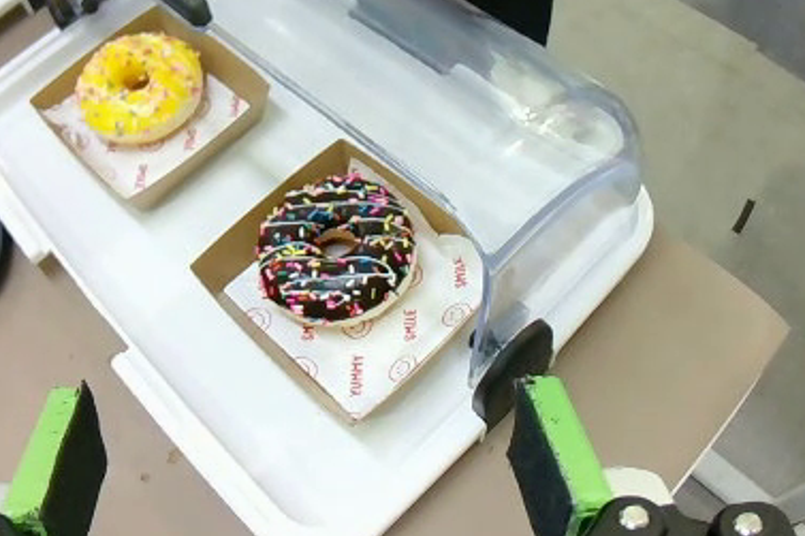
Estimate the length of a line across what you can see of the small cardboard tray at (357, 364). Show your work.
Physical size ≈ 14.2 cm
Opposite edges: (269, 193), (433, 358)
Size in the image = √((433 − 269)² + (358 − 193)²) = 233 px
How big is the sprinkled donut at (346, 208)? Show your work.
Physical size ≈ 9.1 cm
Opposite edges: (257, 249), (415, 249)
Size in the image = 415 − 257 = 158 px
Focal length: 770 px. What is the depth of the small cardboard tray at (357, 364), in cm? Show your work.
Depth = focal length × physical size / size in the image = 770 × 14.2 / 233 = 46.9 cm
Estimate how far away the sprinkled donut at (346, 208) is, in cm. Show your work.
Depth = focal length × physical size / size in the image = 770 × 9.1 / 158 = 44.3 cm
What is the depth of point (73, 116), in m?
0.56
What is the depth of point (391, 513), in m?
0.36
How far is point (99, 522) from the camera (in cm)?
39.5
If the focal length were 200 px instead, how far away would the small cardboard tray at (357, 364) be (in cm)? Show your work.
Depth = focal length × physical size / size in the image = 200 × 14.2 / 233 = 12.2 cm
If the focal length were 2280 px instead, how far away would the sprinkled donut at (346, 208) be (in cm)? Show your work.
Depth = focal length × physical size / size in the image = 2280 × 9.1 / 158 = 131.3 cm
